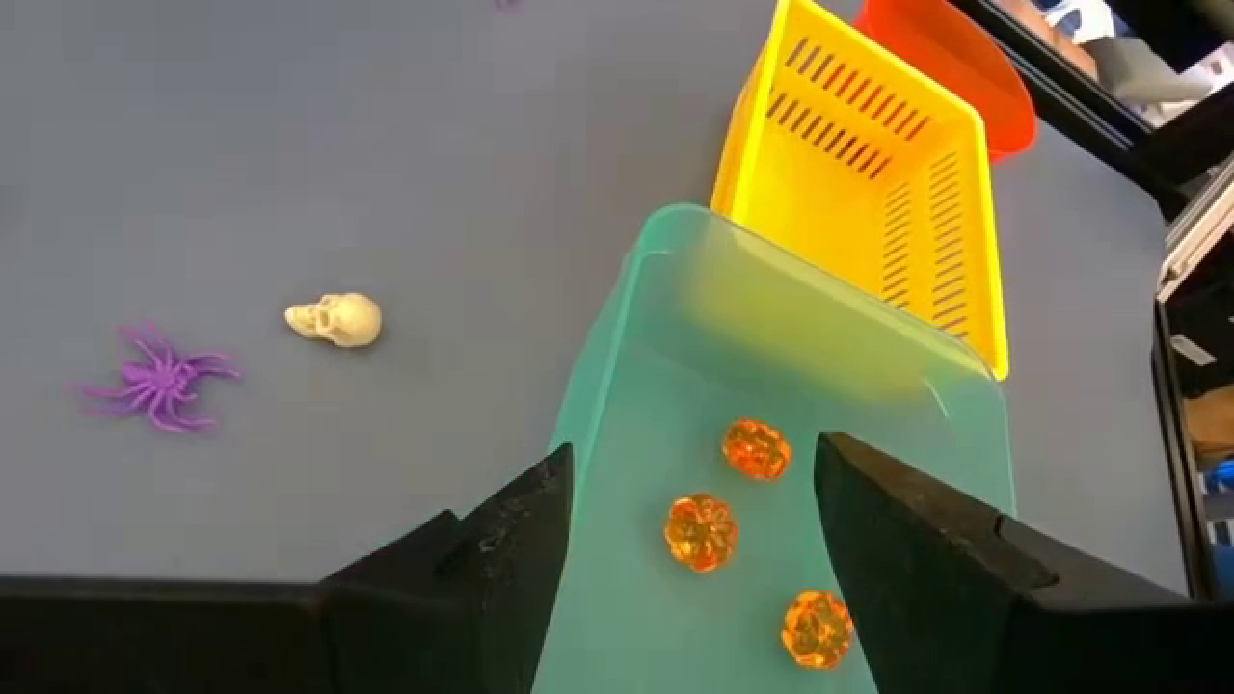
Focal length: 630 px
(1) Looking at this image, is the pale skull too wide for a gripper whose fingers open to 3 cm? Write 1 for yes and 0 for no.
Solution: 0
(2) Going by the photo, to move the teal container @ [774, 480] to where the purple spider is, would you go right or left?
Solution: left
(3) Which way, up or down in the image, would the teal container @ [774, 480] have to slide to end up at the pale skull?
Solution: up
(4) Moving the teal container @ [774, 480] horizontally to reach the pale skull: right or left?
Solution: left
